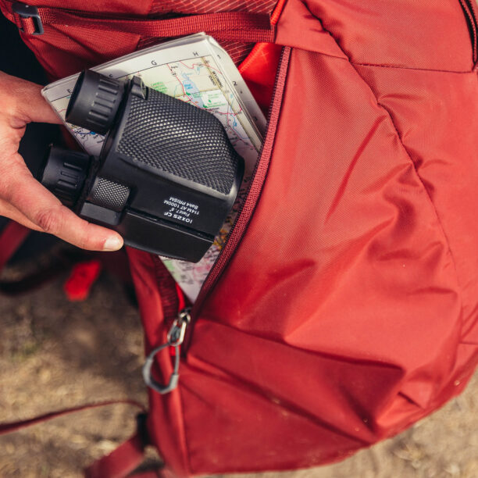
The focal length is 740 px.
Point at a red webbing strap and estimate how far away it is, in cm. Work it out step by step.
Pixel: (162, 28)
Edge pixels: (15, 19), (272, 28)
Apparent size = √((272 − 15)² + (28 − 19)²) = 257 px
True size ≈ 15.9 cm
Distance from the camera = focal length × true size / apparent size = 740 × 15.9 / 257 = 45.8 cm
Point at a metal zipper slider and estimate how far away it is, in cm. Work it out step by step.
Pixel: (170, 342)
Edge pixels: (155, 389), (187, 308)
Apparent size = √((187 − 155)² + (389 − 308)²) = 87 px
True size ≈ 6.7 cm
Distance from the camera = focal length × true size / apparent size = 740 × 6.7 / 87 = 57.0 cm
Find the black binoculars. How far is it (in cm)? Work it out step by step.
Pixel: (147, 168)
Edge pixels: (67, 108), (222, 222)
Apparent size = √((222 − 67)² + (222 − 108)²) = 192 px
True size ≈ 12.3 cm
Distance from the camera = focal length × true size / apparent size = 740 × 12.3 / 192 = 47.4 cm
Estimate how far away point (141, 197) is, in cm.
47.3
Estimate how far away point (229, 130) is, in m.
0.50
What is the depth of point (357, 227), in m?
0.49
